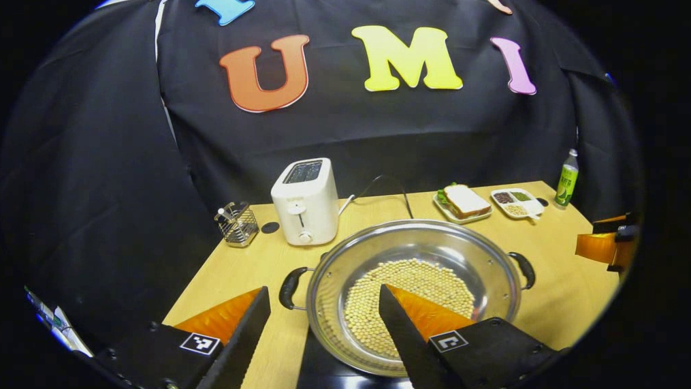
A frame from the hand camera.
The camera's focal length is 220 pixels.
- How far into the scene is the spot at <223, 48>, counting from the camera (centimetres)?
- 53.4 cm
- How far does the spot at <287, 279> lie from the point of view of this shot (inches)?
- 10.4 in
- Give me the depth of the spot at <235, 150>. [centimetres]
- 71.5 cm
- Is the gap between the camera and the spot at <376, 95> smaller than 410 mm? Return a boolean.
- false
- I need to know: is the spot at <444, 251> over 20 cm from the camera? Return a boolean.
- true
